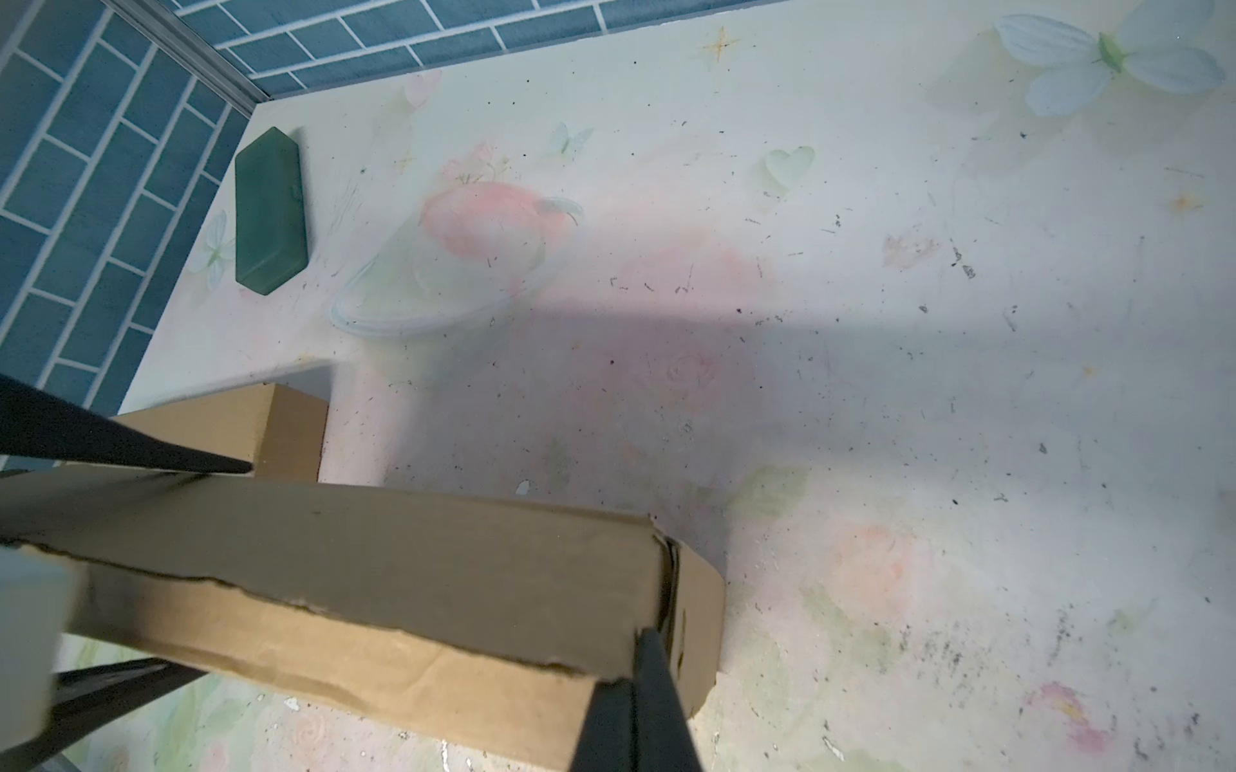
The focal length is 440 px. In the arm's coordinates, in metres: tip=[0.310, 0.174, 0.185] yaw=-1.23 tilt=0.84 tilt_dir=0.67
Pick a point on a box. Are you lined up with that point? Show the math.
Box: at (264, 424)
Spot straight below the gripper: (729, 589)
Error right in the picture ≈ -0.348 m
Error up in the picture ≈ 0.112 m
Picture right, in the arm's axes = (cos(yaw), sin(yaw)) = (cos(-1.23), sin(-1.23)) = (0.334, -0.942)
Picture up, in the arm's axes = (-sin(yaw), cos(yaw)) = (0.942, 0.334)
Move = error right · picture right + error up · picture up = -0.348 · (0.334, -0.942) + 0.112 · (0.942, 0.334) = (-0.011, 0.365) m
Target = tip + move = (0.310, 0.174) + (-0.011, 0.365) = (0.299, 0.539) m
Length of the move = √((-0.011)² + 0.365²) = 0.365 m
Lined up (within 0.02 m)? 0.365 ≥ 0.02, so no
